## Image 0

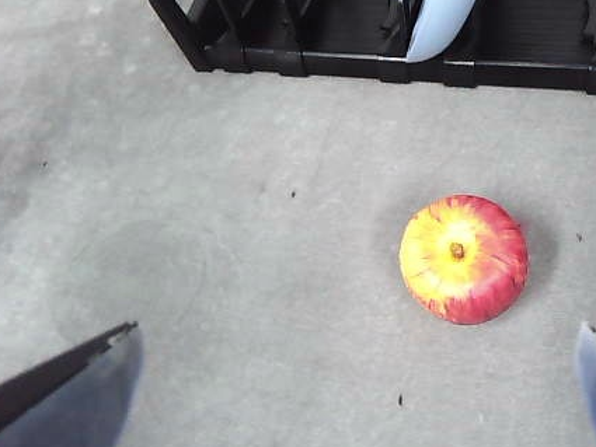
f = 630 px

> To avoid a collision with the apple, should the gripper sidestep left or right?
Left.
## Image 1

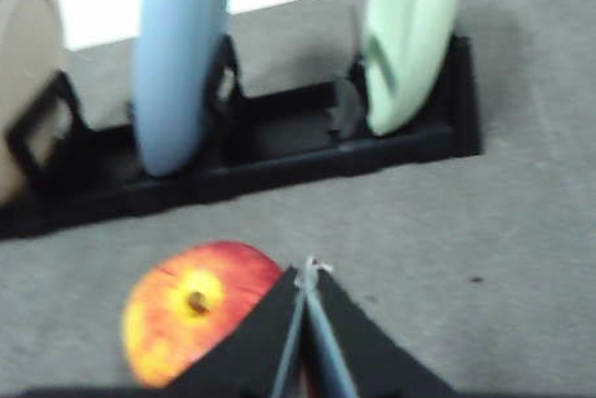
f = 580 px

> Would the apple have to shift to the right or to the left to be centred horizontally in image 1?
Right.
